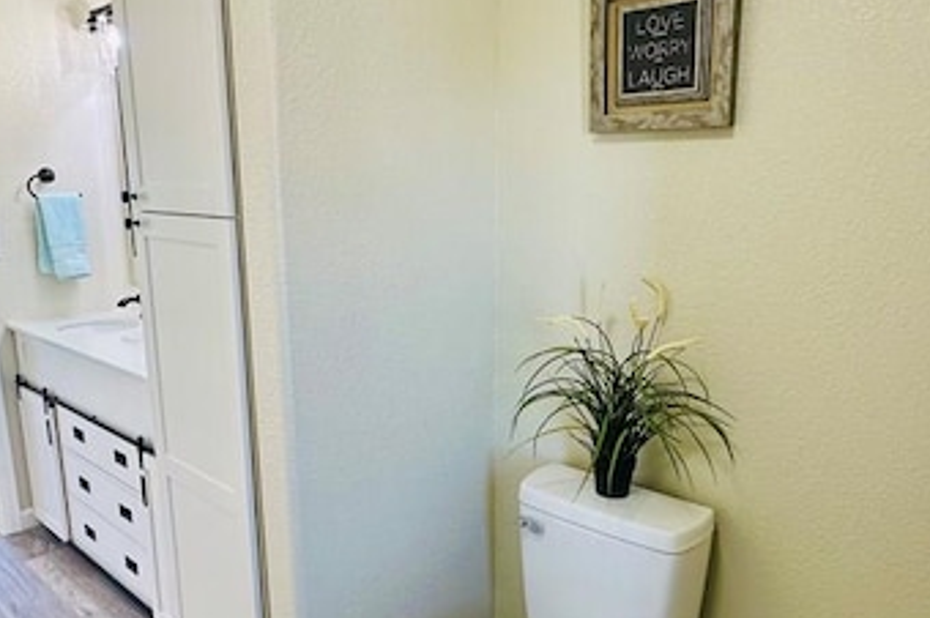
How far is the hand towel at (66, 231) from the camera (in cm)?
293.2
